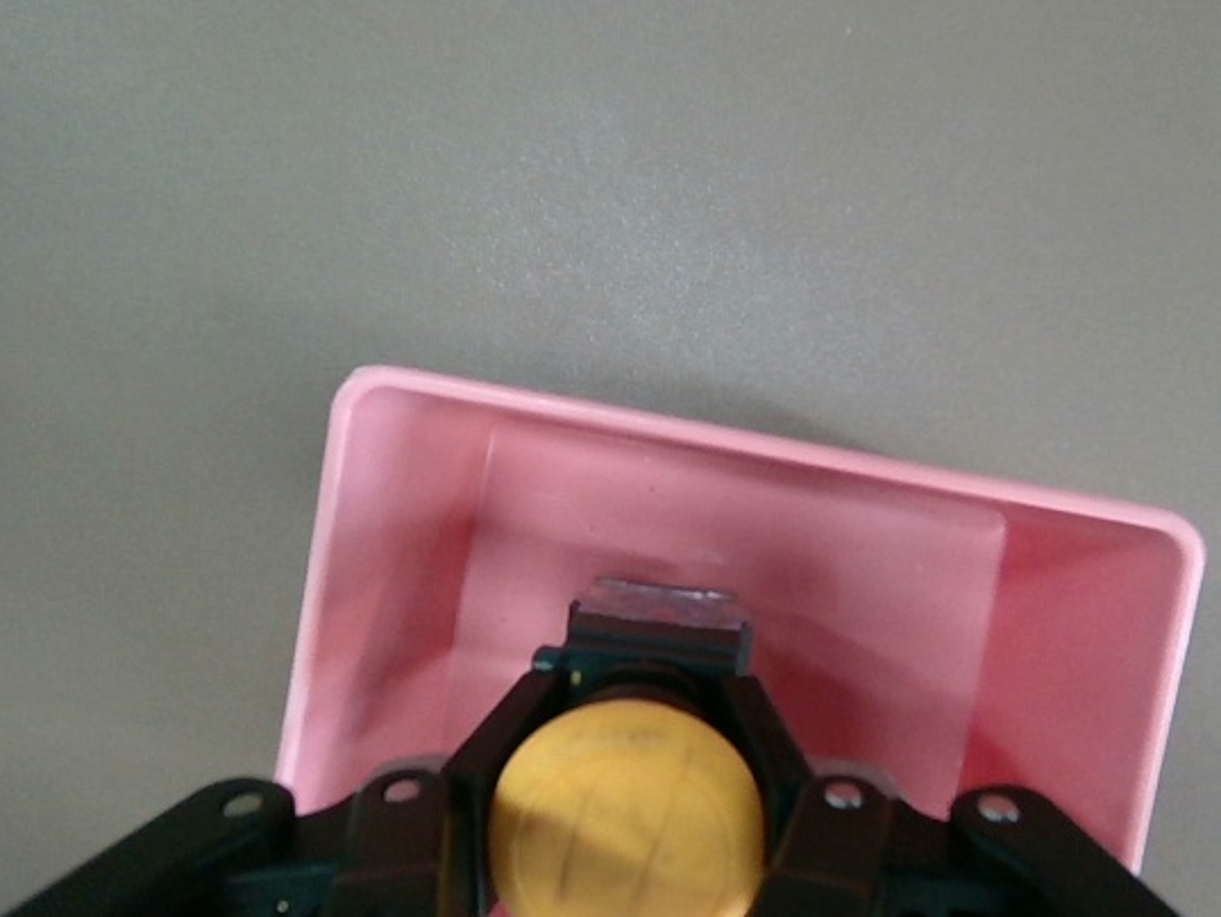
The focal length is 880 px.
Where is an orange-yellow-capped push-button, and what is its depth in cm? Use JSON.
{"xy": [625, 834], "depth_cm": 12.0}
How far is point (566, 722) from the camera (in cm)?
12.6
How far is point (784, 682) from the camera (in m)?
0.214
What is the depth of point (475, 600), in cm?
21.4
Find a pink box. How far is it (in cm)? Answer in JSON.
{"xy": [963, 629], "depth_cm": 21.3}
